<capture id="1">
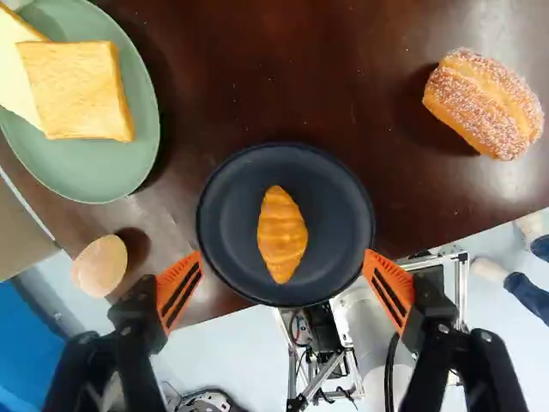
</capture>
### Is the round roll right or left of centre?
right

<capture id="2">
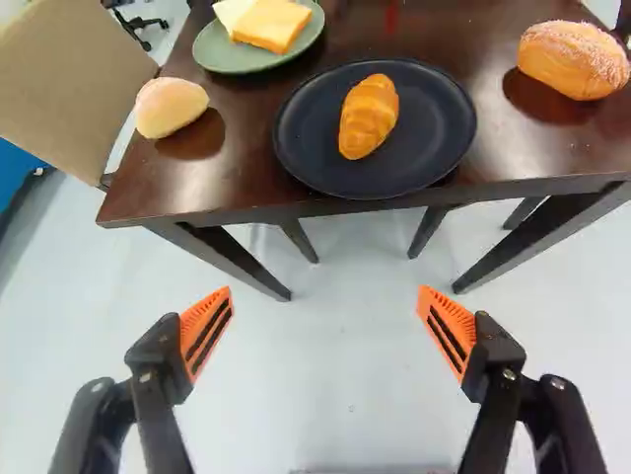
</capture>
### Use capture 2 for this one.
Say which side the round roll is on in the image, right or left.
left

